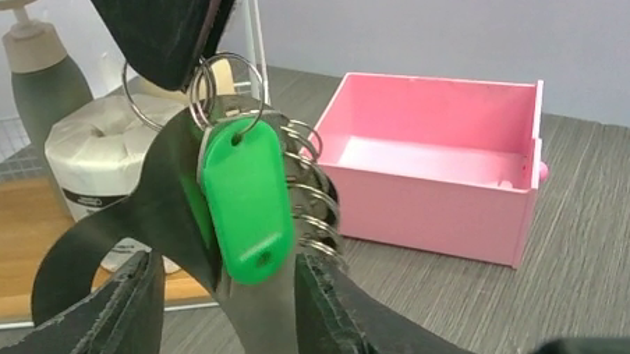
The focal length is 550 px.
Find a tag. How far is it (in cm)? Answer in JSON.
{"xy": [240, 169], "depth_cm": 12.9}
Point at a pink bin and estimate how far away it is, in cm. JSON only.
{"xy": [432, 162], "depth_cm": 50.1}
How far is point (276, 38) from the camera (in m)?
0.729
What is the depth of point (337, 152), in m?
0.513
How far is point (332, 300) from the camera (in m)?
0.106
